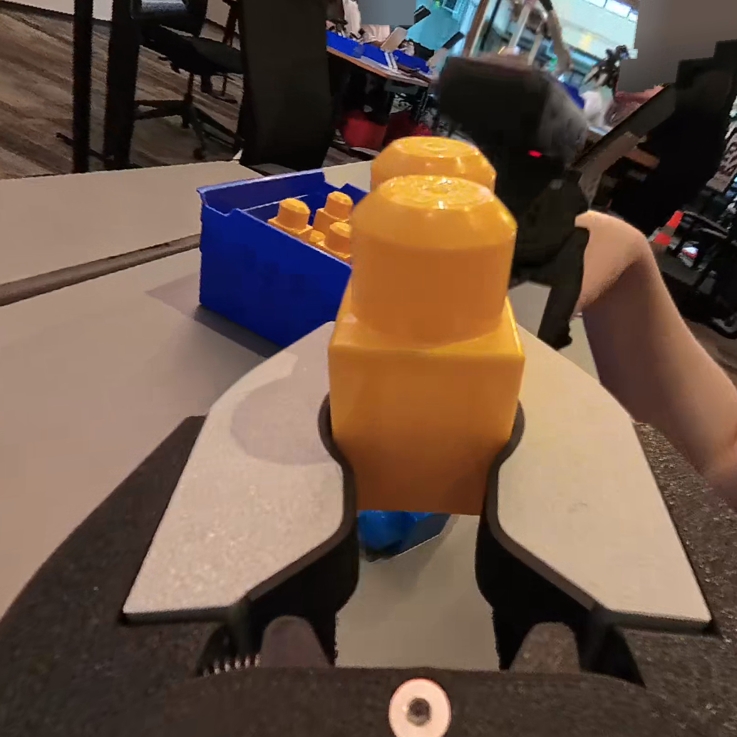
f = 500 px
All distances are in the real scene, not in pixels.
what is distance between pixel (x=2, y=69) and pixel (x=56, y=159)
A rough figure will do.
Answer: Approximately 132 centimetres.
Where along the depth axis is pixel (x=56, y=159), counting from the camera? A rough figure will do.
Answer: Approximately 238 centimetres.
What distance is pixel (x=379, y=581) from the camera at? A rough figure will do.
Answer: Approximately 29 centimetres.
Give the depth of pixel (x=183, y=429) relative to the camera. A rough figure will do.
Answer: Approximately 9 centimetres.
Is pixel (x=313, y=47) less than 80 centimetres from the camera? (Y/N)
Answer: N.
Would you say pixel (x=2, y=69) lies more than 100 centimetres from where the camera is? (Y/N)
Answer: Y.
